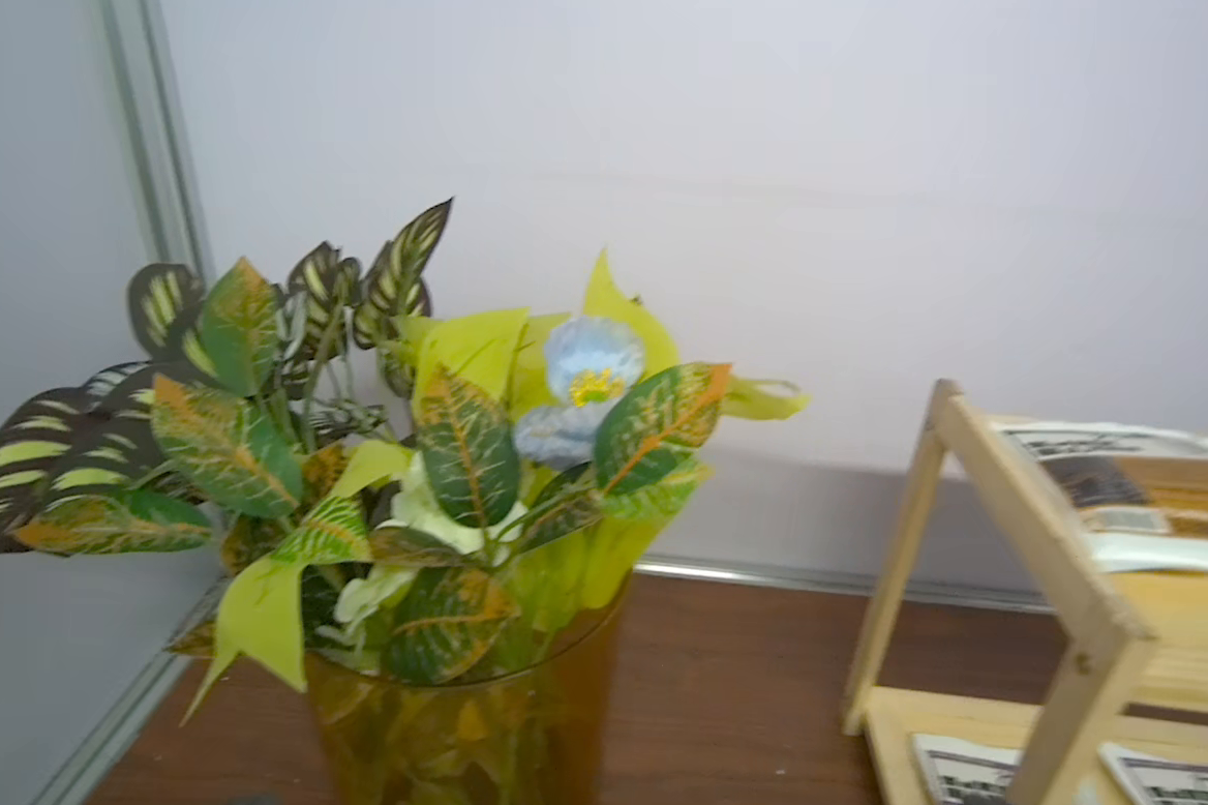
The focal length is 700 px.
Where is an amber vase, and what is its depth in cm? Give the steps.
Pixel: (465, 767)
Endpoints: (339, 798), (601, 746)
Span in pixels = sqrt((601 - 339)^2 + (798 - 746)^2) = 267 px
Physical span ≈ 12.2 cm
Distance from the camera = focal length * physical span / span in pixels = 700 * 12.2 / 267 = 32.0 cm
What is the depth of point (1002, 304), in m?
0.493
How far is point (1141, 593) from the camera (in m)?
0.238
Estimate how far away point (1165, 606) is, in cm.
23.5
